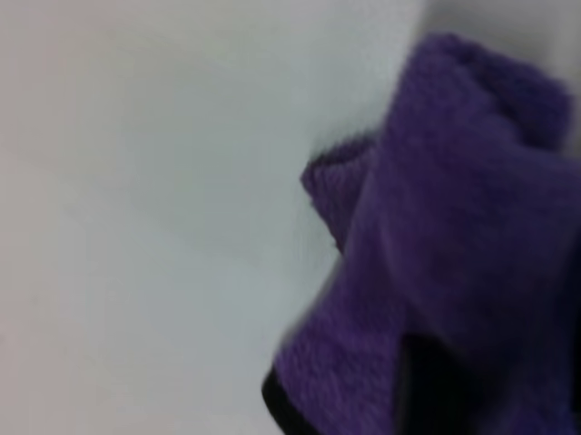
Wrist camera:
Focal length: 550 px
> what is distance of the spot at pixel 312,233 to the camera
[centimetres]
It's roughly 15.7 cm from the lens.
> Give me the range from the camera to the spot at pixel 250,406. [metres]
0.190 m from the camera.
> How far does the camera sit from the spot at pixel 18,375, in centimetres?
The spot at pixel 18,375 sits about 21.1 cm away.
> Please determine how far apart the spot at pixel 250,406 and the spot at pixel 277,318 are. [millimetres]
That's roughly 39 mm.
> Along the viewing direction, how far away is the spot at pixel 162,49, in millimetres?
Depth: 143 mm.
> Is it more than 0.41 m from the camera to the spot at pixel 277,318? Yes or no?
No.
